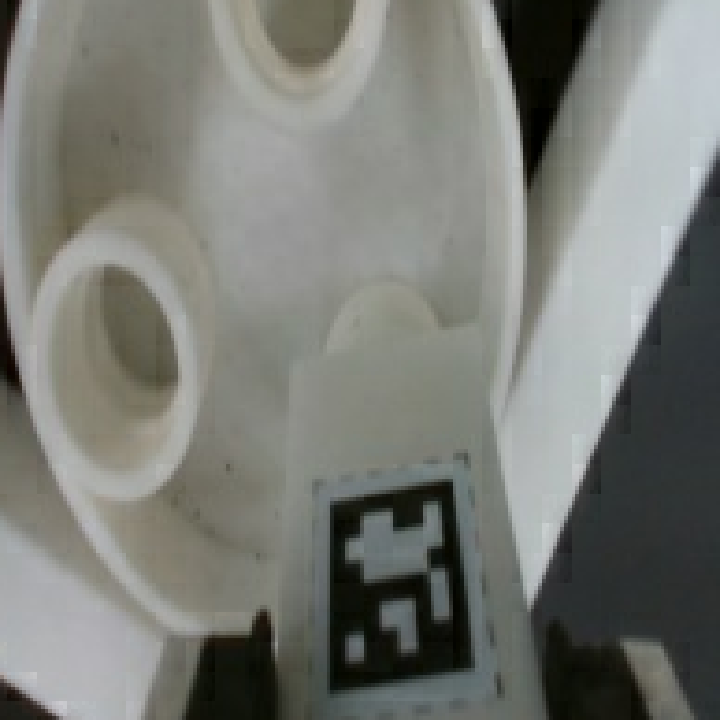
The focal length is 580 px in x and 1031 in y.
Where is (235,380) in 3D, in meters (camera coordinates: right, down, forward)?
(-0.030, 0.003, 0.143)

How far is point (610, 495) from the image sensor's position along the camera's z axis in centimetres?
16.3

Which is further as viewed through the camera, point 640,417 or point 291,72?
point 640,417

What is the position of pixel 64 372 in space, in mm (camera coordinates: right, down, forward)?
(-62, 2, 124)

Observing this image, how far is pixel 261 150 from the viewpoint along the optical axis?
13.5 centimetres

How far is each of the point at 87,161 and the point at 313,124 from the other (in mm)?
50

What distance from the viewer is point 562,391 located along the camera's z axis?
0.125 meters

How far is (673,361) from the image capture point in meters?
0.157

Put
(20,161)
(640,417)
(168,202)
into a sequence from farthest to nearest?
(640,417)
(168,202)
(20,161)

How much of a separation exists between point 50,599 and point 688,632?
170 millimetres

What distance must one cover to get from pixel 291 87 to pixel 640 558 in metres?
0.122

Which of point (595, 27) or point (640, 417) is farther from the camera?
point (640, 417)

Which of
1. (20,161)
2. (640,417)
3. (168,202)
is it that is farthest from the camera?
(640,417)

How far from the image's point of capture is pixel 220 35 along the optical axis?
12.3cm

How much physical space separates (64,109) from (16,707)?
9.6cm

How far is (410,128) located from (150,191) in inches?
2.34

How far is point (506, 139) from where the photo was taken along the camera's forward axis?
0.115 m

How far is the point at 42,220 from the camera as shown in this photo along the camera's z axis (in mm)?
119

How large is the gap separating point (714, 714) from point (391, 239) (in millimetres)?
132

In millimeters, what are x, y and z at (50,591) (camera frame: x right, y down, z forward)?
(-66, 28, 126)

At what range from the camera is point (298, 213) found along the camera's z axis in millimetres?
137

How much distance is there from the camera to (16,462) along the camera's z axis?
13.2 cm

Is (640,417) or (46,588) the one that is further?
(640,417)
